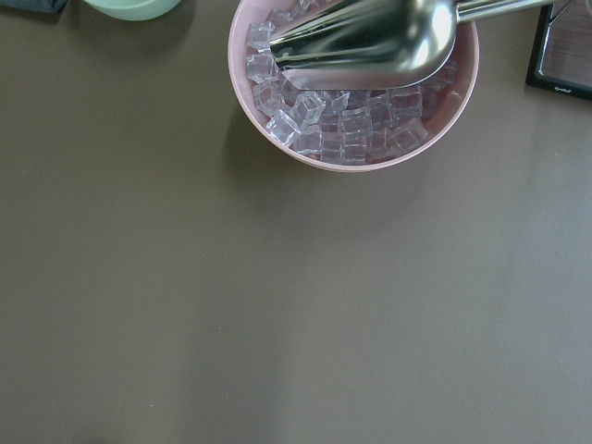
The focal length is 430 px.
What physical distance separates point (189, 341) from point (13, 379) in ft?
0.563

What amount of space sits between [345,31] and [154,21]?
9.09 inches

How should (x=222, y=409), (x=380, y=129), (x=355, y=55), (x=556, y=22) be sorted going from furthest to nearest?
(x=556, y=22) > (x=222, y=409) > (x=380, y=129) > (x=355, y=55)

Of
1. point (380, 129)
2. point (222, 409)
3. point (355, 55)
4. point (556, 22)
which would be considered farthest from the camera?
point (556, 22)

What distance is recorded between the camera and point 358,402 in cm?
39.3

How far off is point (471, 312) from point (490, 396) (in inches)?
3.03

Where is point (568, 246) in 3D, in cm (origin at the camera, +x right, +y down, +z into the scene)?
(25.8, 2.5, 40.6)

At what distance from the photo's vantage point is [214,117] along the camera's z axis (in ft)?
1.423

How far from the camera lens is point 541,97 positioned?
1.398ft

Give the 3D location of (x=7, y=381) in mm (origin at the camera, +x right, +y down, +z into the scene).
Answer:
(-275, 153, 404)

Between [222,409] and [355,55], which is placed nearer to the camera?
[355,55]

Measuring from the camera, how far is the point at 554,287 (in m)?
0.402

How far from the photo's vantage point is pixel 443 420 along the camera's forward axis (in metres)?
0.389

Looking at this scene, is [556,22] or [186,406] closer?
[186,406]

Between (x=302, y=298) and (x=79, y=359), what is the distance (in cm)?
21.9

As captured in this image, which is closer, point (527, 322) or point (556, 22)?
point (527, 322)

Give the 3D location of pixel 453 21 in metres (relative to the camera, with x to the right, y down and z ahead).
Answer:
(0.118, -0.150, 0.322)

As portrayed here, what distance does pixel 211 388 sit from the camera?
15.69 inches

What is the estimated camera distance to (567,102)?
0.425 metres

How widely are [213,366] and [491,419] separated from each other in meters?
0.259

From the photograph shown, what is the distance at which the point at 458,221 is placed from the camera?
0.412 meters

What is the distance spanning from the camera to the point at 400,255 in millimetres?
410

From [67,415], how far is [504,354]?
1.346ft
